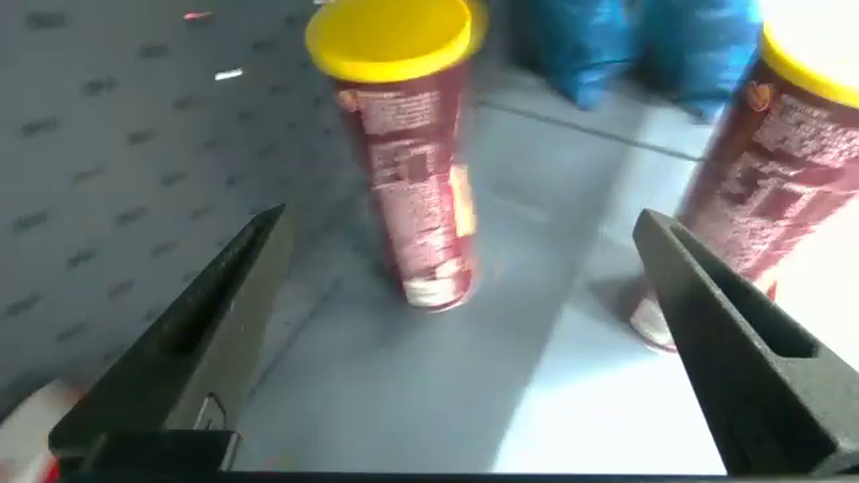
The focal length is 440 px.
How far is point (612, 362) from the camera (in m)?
0.297
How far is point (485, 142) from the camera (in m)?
0.443
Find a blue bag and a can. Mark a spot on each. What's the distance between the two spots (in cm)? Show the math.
Blue bag: pixel (583, 32), depth ≈ 41.5 cm
Can: pixel (392, 47), depth ≈ 17.5 cm
Offset across the image ≈ 20.4 cm
Depth offset = 41.5 − 17.5 = 24.0 cm
Distance = √(offset across the image² + depth offset²) = √(20.4² + 24.0²) = 31.5 cm
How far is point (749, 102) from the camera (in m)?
0.171
